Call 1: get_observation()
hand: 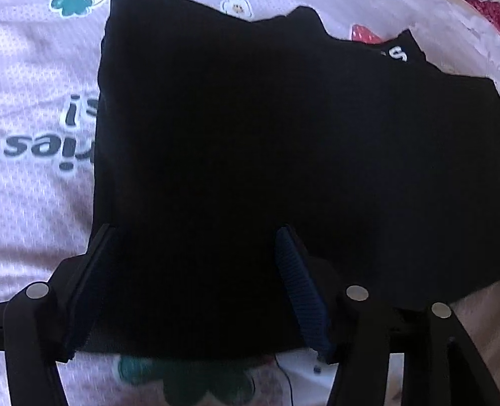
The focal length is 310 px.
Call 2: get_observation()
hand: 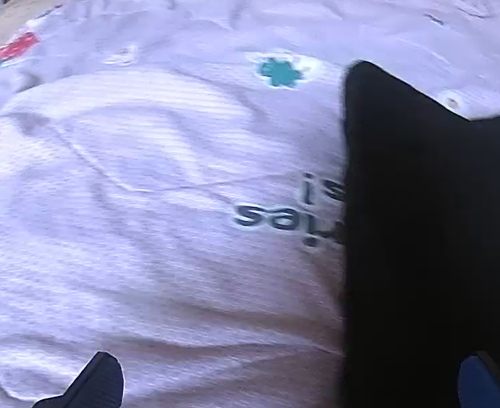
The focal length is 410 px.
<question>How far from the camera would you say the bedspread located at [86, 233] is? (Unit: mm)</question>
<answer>208 mm</answer>
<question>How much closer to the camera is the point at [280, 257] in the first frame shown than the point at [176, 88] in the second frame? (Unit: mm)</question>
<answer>164 mm</answer>
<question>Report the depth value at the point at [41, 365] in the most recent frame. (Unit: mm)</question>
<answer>153 mm</answer>
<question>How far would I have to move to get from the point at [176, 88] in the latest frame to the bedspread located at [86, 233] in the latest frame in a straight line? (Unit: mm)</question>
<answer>128 mm</answer>
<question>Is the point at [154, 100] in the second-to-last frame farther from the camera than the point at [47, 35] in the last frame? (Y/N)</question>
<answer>N</answer>
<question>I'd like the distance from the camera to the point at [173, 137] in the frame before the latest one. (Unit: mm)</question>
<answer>137 mm</answer>
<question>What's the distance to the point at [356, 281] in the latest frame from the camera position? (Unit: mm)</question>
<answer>177 mm</answer>
